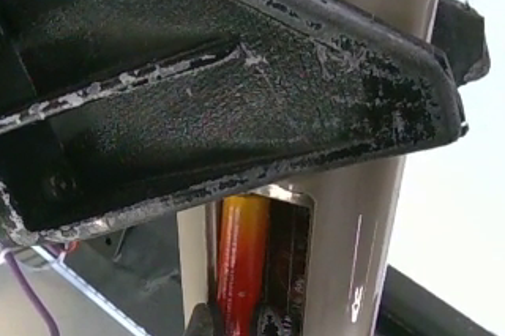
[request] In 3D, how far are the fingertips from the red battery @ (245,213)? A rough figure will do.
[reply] 0.03 meters
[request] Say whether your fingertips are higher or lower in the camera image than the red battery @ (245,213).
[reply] lower
